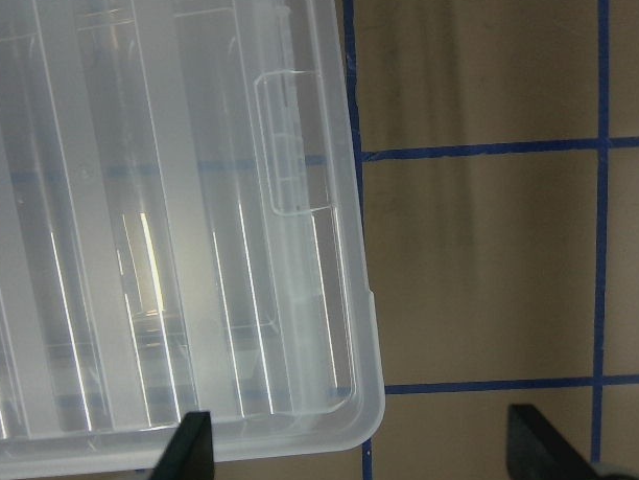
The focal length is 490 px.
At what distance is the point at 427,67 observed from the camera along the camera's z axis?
1.518 ft

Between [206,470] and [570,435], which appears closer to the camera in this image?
[206,470]

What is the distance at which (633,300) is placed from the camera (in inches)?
19.07

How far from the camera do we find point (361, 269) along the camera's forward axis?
306 millimetres

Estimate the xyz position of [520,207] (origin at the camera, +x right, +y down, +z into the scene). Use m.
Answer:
(0.197, -0.032, 0.476)

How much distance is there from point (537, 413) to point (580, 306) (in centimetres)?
40.4

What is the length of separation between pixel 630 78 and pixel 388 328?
0.33 m

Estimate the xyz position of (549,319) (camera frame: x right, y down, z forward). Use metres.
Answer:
(0.232, 0.080, 0.489)

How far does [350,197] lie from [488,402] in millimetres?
322

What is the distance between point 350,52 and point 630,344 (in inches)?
15.91

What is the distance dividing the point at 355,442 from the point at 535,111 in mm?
349

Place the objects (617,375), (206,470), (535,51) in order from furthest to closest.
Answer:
(617,375) > (535,51) > (206,470)

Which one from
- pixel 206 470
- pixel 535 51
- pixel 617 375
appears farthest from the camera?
pixel 617 375

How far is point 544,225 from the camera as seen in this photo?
1.567 feet

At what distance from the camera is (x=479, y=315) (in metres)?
0.49

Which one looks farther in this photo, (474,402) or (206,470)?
(474,402)

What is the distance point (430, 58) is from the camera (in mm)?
462

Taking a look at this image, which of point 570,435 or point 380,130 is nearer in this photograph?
point 380,130

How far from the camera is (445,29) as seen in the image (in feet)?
1.50

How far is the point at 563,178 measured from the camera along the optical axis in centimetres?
47.2

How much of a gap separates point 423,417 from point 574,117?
33.4 centimetres

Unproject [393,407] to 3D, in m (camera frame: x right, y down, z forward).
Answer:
(0.077, 0.174, 0.505)

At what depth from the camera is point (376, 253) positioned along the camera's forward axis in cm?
48.5
